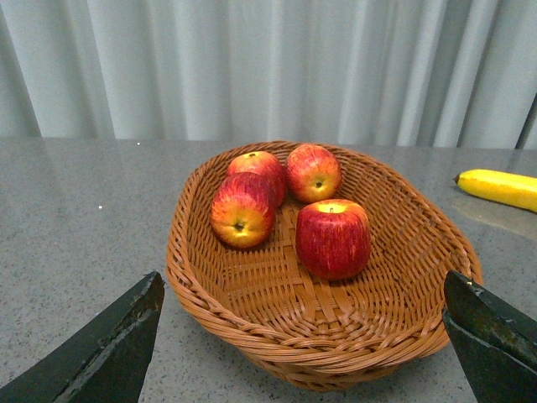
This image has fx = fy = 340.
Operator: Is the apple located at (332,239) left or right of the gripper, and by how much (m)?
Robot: Right 0.043 m
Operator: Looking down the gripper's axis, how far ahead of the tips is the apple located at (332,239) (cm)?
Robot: 14.1 cm
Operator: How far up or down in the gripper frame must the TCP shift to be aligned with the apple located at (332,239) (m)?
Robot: Down 0.088 m
